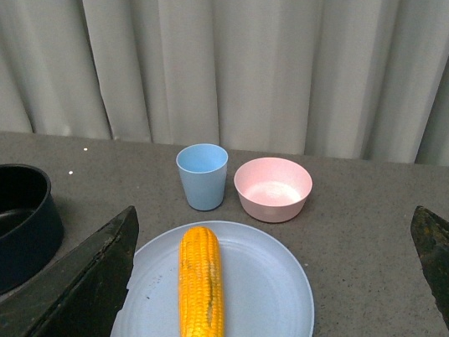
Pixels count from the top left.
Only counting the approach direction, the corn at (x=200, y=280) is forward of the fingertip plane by 153 mm.
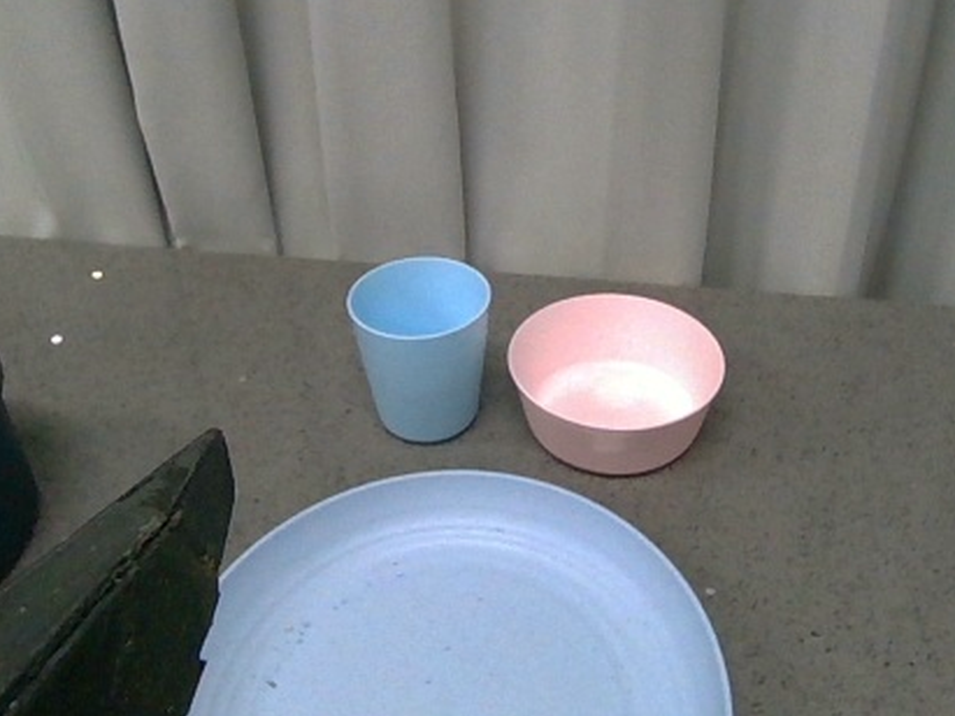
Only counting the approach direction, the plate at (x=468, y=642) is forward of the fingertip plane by 183 mm.
